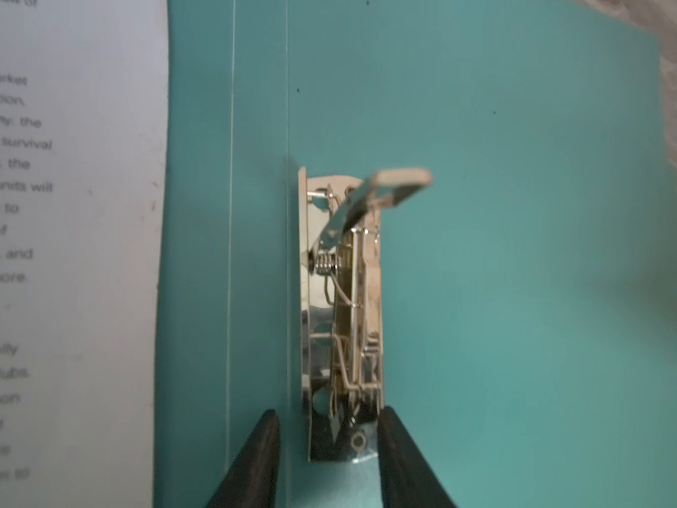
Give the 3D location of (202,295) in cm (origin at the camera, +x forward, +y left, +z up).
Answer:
(9.3, 4.6, -1.3)

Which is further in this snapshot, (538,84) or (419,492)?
(538,84)

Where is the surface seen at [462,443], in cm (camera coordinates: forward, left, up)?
(11.2, -4.9, -7.0)

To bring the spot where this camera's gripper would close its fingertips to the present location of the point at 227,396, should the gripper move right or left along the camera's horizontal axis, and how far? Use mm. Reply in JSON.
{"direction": "left", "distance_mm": 32}

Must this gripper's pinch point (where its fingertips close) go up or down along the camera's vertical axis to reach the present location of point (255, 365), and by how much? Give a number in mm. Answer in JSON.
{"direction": "up", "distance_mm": 17}

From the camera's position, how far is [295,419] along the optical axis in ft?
0.32

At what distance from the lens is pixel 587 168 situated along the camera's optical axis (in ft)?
0.52

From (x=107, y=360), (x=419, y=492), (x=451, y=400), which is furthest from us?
(x=451, y=400)

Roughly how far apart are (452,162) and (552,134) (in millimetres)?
68

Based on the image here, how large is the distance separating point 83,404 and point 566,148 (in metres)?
0.23

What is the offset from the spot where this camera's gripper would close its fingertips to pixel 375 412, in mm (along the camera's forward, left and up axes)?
(4, -17, 2)

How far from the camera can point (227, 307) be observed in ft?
0.31

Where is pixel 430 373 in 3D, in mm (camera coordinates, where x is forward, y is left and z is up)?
(113, -36, -44)

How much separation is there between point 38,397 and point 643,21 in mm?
357

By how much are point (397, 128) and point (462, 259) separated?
0.197ft

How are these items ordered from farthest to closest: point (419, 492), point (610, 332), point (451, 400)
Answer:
point (610, 332) > point (451, 400) > point (419, 492)

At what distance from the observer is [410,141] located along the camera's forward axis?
0.415 ft

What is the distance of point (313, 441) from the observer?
9.3 centimetres

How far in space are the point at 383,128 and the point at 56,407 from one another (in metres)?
0.14

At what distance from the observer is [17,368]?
3.00 inches

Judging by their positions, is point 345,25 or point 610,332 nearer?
point 345,25

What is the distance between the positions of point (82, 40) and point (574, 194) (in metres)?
0.22

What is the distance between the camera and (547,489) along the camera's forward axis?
0.12m

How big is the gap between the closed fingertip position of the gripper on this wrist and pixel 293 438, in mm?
13

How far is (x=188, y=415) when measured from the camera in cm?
8.8

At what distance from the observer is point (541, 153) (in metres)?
0.15

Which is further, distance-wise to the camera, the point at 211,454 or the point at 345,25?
the point at 345,25
